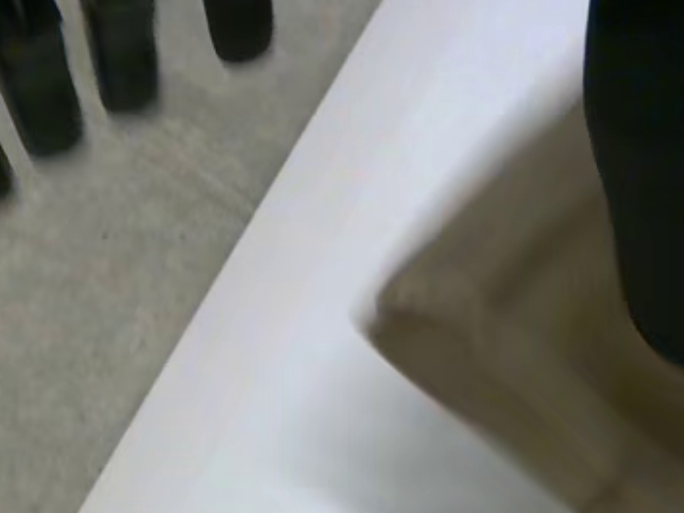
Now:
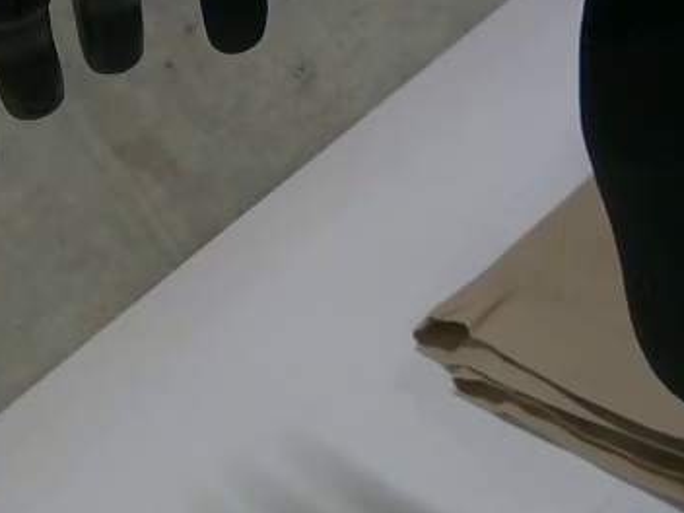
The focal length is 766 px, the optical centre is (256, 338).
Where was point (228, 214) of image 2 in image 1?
[286, 134]
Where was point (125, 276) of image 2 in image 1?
[192, 252]
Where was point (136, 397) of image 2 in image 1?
[260, 391]
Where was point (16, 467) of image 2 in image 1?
out of view
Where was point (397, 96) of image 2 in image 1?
out of view
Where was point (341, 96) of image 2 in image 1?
out of view
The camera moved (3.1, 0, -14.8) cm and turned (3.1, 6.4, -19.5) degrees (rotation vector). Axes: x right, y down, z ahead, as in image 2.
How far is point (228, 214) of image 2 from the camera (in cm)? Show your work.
In image 1: (286, 134)
Lens distortion: small
Without the rotation = (286, 134) rotated by (-3.1, -6.4, 19.5) degrees = (261, 185)
Parallax in x = 261 - 228 = 33 px
Pixels from centre = 261 - 256 = 5 px
Depth = (focal length × move right - pixels from centre × move ahead) / parallax = (766 × 3.1 - 5 × (-14.8)) / 33 = (2374.6 - (-74)) / 33 = 2448.6 / 33 = 74.2 cm
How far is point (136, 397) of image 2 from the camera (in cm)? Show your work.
In image 1: (260, 391)
Lens distortion: small
Without the rotation = (260, 391) rotated by (-3.1, -6.4, 19.5) degrees = (150, 416)
Parallax in y = 416 - 397 = 19 px
Pixels from centre = 416 - 338 = 78 px
Depth = (focal length × move down - pixels from centre × move ahead) / parallax = (766 × 0 - 78 × (-14.8)) / 19 = (0 - (-1154.4)) / 19 = 1154.4 / 19 = 60.8 cm
